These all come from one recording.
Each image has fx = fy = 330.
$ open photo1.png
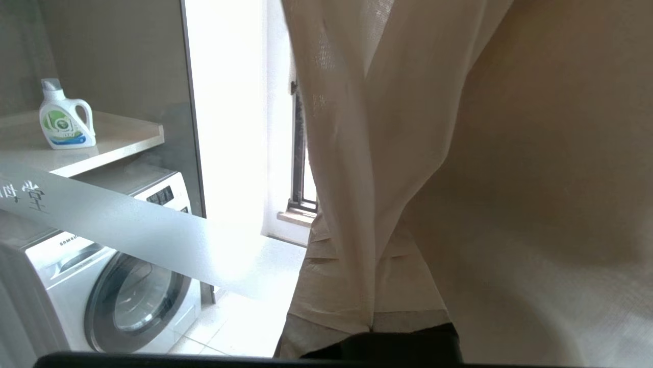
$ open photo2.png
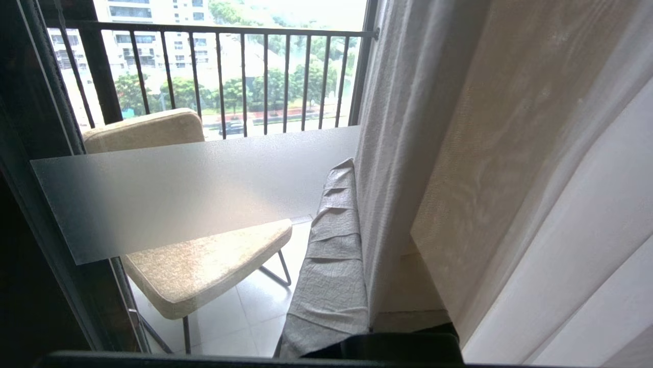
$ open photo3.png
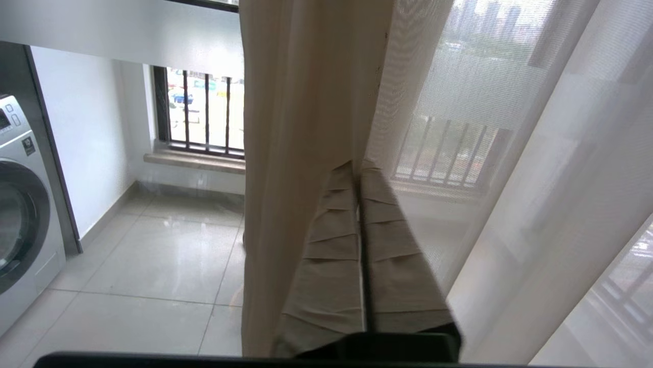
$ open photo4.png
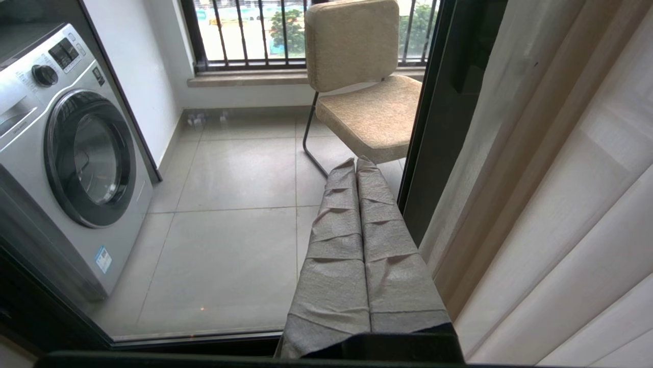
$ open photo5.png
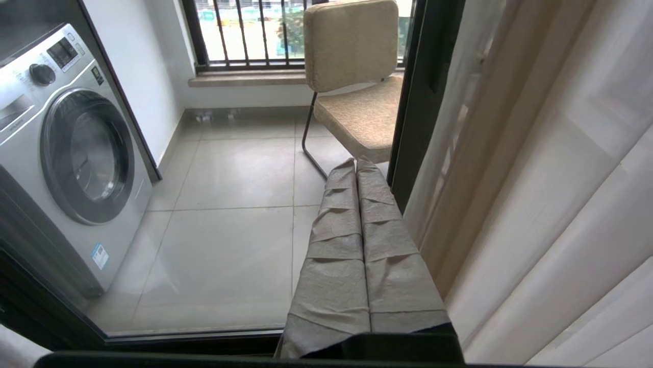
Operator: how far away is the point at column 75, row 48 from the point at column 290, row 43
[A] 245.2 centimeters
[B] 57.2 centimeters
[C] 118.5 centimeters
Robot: C
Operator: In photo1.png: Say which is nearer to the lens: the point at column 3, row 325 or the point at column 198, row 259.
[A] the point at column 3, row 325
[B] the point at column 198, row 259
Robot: B
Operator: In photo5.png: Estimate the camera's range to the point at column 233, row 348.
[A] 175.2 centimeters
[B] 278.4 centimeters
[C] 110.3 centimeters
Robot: C
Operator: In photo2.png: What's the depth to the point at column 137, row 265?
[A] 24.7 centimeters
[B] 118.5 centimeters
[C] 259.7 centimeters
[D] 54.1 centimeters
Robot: B
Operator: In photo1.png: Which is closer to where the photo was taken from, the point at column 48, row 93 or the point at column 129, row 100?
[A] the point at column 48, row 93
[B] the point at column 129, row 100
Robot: A
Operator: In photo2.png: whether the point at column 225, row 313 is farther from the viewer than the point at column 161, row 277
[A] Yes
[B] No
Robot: A
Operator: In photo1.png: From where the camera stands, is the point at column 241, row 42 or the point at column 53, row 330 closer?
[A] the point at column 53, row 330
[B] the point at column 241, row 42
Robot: A
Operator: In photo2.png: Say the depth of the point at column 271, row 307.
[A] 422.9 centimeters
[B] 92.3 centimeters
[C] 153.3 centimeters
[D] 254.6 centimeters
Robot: C
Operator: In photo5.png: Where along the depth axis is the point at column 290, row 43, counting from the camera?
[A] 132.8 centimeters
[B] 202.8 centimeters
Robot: B
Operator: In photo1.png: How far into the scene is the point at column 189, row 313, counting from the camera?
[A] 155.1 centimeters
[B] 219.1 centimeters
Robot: A
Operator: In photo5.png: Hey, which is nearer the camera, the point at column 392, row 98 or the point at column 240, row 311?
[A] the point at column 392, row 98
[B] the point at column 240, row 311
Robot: B
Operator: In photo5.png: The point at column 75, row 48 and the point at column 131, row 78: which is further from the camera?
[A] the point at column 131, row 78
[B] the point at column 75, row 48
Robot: A
